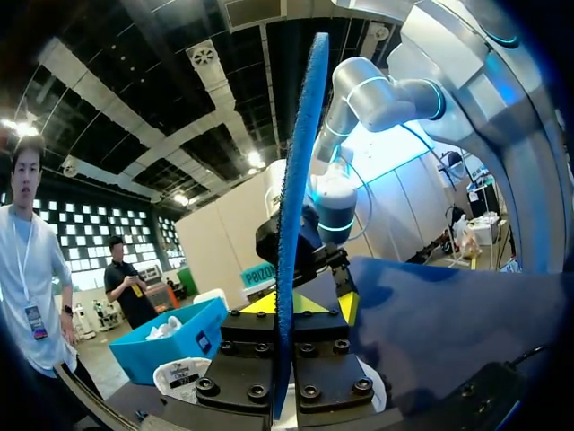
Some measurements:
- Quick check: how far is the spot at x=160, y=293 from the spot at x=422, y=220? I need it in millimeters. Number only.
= 4438
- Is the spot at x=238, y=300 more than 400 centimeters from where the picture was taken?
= no
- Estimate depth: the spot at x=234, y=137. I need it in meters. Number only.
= 5.682
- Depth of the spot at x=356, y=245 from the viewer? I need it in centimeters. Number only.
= 209.8
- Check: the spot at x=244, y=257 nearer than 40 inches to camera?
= no
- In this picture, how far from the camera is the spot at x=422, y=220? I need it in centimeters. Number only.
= 209.3
